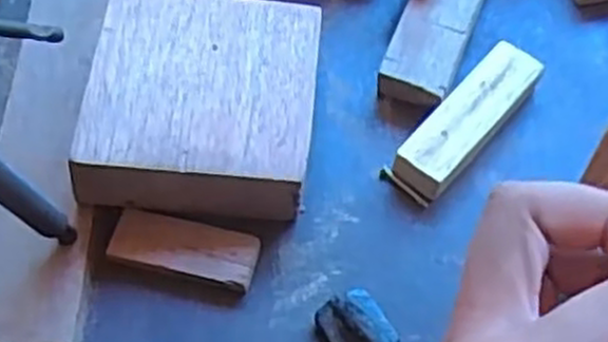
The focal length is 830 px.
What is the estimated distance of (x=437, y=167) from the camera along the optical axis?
33.4 cm

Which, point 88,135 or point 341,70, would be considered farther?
point 341,70

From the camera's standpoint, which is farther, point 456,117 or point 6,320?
point 456,117

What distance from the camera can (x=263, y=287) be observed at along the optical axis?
32.8 cm

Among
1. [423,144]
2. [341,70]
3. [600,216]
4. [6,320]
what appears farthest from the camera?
[341,70]

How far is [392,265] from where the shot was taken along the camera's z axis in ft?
1.093

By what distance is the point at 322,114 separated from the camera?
0.364m

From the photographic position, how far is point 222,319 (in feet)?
1.055

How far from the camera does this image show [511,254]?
23.4cm

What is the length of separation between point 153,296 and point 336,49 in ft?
0.464

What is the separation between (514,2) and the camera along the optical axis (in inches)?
15.53

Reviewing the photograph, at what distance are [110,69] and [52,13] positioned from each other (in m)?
0.080

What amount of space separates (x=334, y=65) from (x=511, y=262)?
16.9 centimetres

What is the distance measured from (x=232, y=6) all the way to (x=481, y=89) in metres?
0.110

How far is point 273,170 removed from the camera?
0.313m

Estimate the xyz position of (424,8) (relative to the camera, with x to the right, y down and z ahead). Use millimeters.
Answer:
(54, -73, 373)

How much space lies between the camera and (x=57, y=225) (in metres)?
0.307

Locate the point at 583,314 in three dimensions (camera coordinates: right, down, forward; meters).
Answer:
(0.070, 0.036, 0.214)

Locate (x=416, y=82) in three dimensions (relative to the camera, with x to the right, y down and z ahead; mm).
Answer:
(47, -37, 352)

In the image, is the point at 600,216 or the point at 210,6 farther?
the point at 210,6

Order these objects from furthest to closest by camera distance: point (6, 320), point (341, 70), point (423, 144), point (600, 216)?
1. point (341, 70)
2. point (423, 144)
3. point (6, 320)
4. point (600, 216)

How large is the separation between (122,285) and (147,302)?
0.039 feet

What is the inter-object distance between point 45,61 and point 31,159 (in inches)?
1.85
